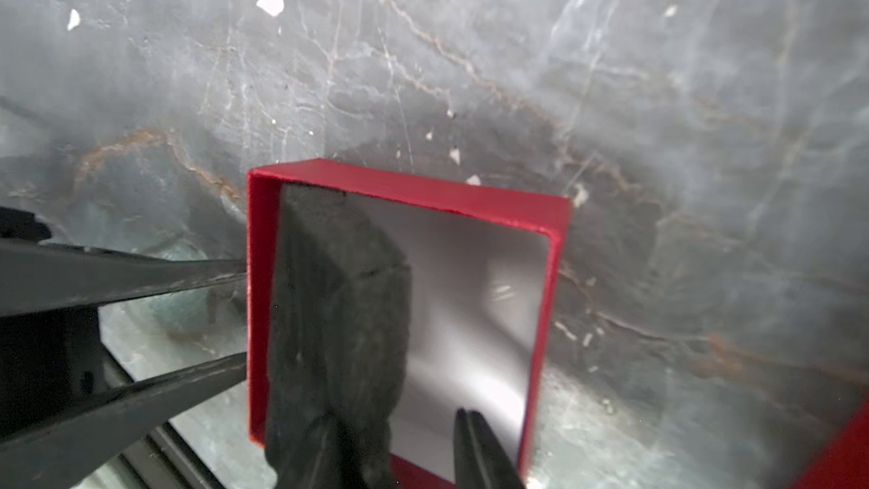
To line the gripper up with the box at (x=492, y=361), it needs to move 27 mm to the right.
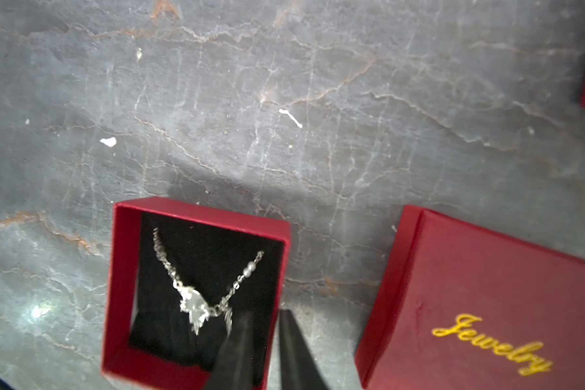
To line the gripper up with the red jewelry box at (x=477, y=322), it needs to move 90 mm to the right.
